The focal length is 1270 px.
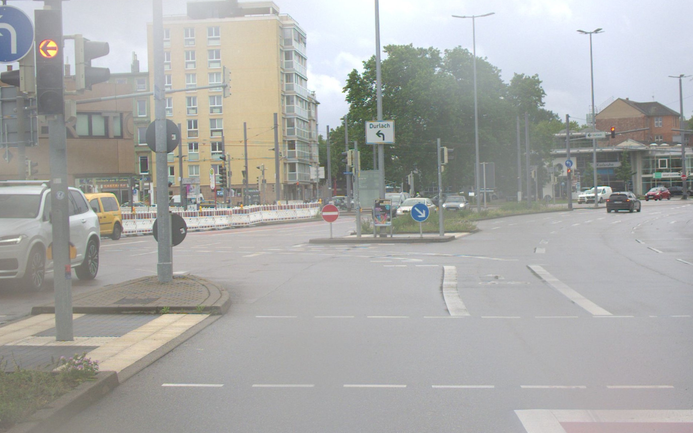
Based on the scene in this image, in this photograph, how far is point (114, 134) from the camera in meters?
65.5

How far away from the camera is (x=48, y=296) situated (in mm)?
19562

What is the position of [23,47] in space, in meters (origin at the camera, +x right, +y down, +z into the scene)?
(-3.32, -1.73, 13.02)

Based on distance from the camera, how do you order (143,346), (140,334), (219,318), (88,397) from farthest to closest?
1. (219,318)
2. (140,334)
3. (143,346)
4. (88,397)

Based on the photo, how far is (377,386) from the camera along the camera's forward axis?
10204 mm

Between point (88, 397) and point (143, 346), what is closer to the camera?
point (88, 397)

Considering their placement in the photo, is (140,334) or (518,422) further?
(140,334)

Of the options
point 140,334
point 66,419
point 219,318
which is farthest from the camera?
point 219,318

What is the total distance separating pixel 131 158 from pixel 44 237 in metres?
45.5

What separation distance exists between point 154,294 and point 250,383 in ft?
27.1

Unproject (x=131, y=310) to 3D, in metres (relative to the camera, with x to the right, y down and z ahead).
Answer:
(-2.76, 1.19, 16.22)

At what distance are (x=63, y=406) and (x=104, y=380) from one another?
1.22 m

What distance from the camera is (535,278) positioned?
75.0 ft

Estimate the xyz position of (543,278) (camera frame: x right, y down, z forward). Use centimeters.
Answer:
(363, 114, 2325)

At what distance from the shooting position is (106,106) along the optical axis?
64999 mm

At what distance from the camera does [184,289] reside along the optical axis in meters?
19.0

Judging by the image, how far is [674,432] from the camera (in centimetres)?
821

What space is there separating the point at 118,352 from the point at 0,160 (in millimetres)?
51188

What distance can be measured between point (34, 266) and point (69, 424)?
12.9 meters

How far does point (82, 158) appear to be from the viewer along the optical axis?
64.1 meters

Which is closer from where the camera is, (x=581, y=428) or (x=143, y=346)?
(x=581, y=428)

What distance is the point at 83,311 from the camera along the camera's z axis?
16.2 m

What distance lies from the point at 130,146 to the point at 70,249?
44799 millimetres
